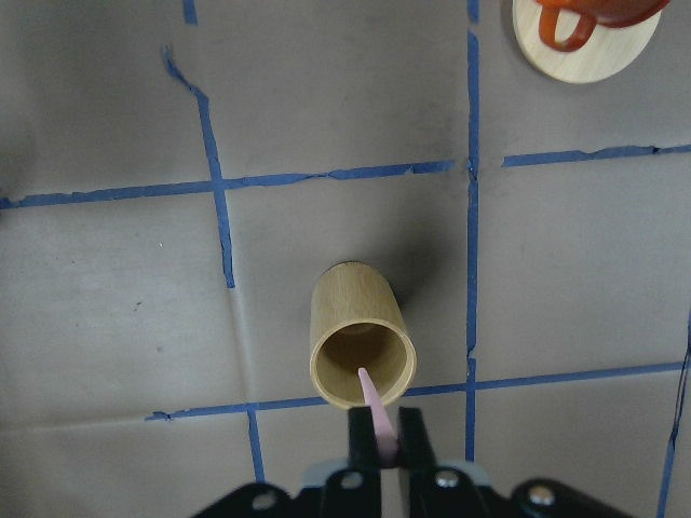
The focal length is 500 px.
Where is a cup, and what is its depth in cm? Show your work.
Pixel: (341, 315)
Edge pixels: (310, 335), (407, 335)
Size in the image = 407 − 310 = 97 px
Actual size ≈ 7.6 cm
Distance = focal length × actual size / size in the image = 500 × 7.6 / 97 = 39.2 cm
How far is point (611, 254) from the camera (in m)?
0.499
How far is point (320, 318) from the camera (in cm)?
40.4
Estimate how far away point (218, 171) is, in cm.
45.4
